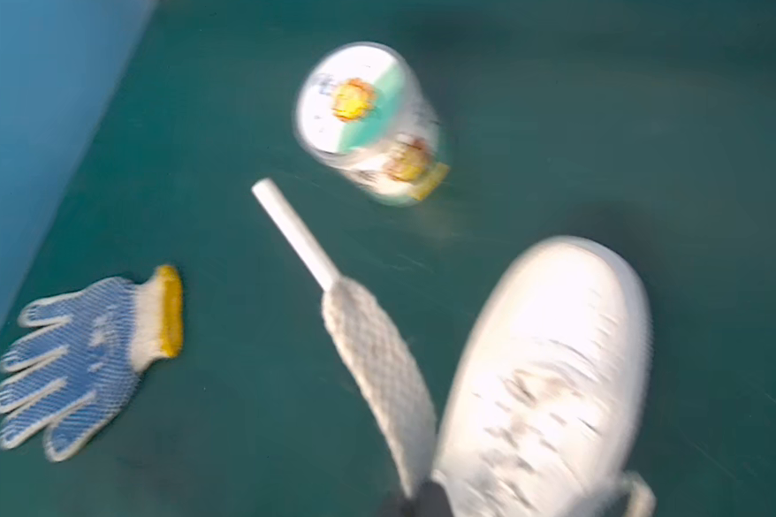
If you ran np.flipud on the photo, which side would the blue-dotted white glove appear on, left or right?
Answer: left
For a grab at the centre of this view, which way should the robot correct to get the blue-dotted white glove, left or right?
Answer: left
